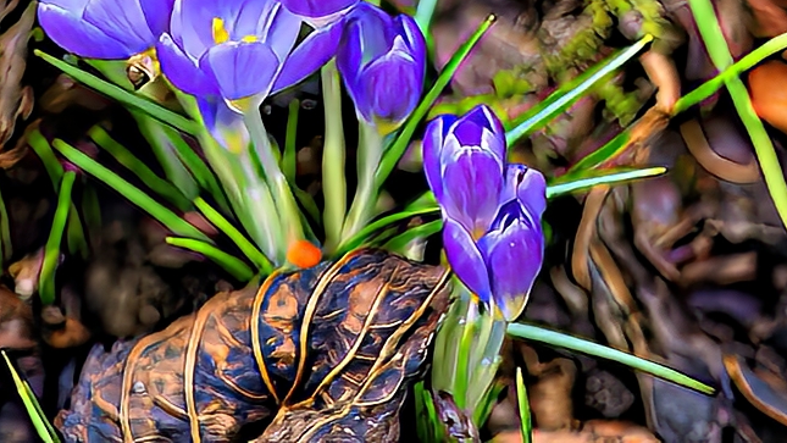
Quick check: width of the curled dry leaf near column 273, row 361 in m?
That'd be about 0.029 meters.
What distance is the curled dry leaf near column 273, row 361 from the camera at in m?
Estimated at 0.281 meters.
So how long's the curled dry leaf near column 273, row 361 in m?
My estimate is 0.075 meters.
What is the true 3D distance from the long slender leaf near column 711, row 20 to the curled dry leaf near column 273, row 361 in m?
My estimate is 0.112 meters.
